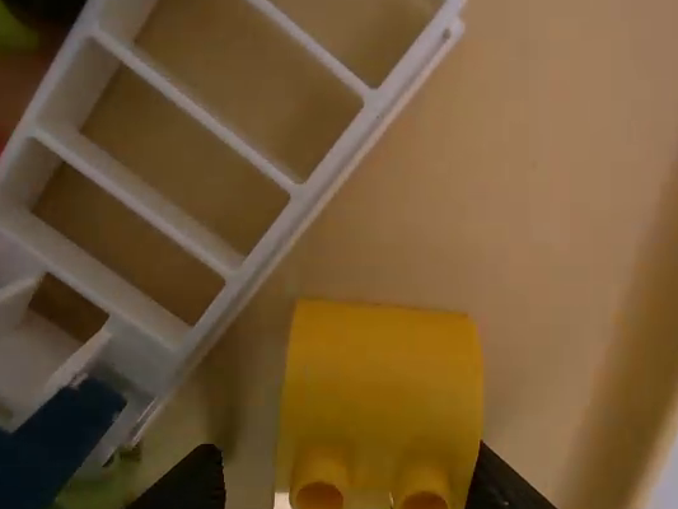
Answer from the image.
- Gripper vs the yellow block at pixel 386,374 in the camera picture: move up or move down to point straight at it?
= up
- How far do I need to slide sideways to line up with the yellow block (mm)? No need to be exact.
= right 7
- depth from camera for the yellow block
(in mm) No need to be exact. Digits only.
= 76
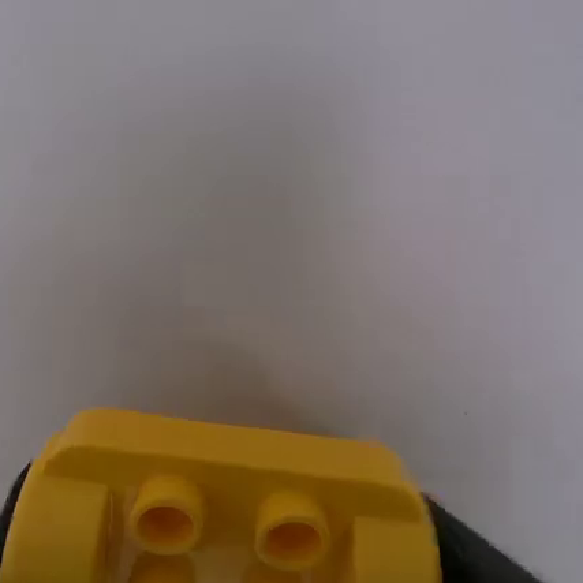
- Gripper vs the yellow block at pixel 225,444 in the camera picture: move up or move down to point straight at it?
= up
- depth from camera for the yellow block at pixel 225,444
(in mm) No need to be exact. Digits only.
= 75
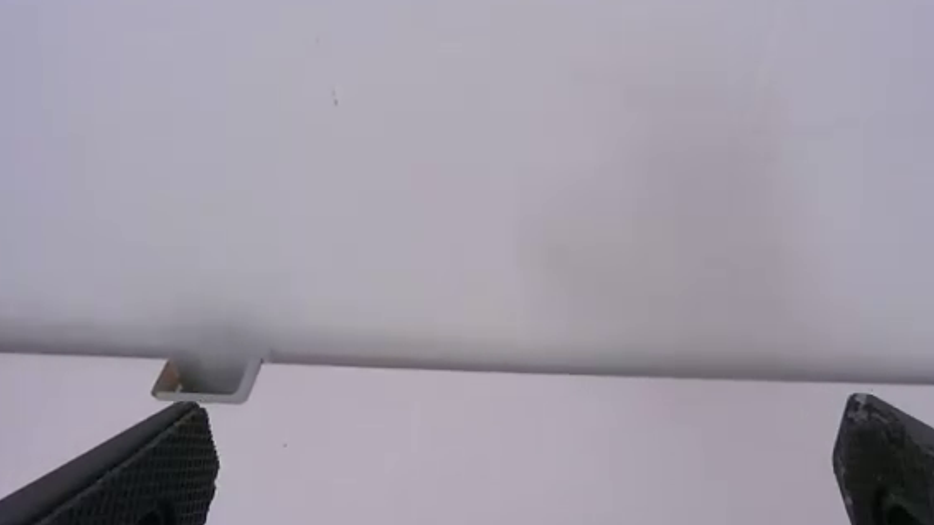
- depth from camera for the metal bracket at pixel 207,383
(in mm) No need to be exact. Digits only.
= 467
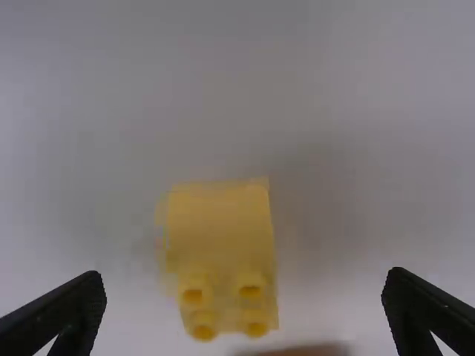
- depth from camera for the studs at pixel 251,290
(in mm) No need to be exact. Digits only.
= 89
